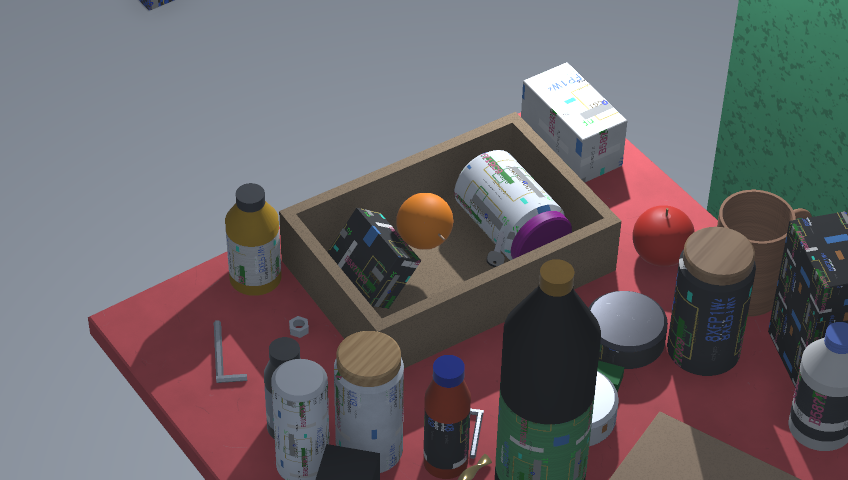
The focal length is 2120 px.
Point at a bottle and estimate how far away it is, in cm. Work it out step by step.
Pixel: (547, 382)
Edge pixels: (501, 367), (596, 373)
Span in the image = √((596 − 501)² + (373 − 367)²) = 95 px
Physical span ≈ 8.7 cm
Depth = focal length × physical span ÷ span in the image = 2120 × 8.7 ÷ 95 = 194.1 cm
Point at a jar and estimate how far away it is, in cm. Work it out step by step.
Pixel: (509, 204)
Edge pixels: (483, 230), (536, 182)
Span in the image = √((536 − 483)² + (230 − 182)²) = 72 px
Physical span ≈ 7.7 cm
Depth = focal length × physical span ÷ span in the image = 2120 × 7.7 ÷ 72 = 226.7 cm
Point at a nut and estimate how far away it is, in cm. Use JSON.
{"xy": [298, 322], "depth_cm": 221.8}
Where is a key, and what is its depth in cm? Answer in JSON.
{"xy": [496, 253], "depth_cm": 222.1}
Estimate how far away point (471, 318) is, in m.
2.192
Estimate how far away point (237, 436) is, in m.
2.117
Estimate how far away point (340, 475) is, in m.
2.017
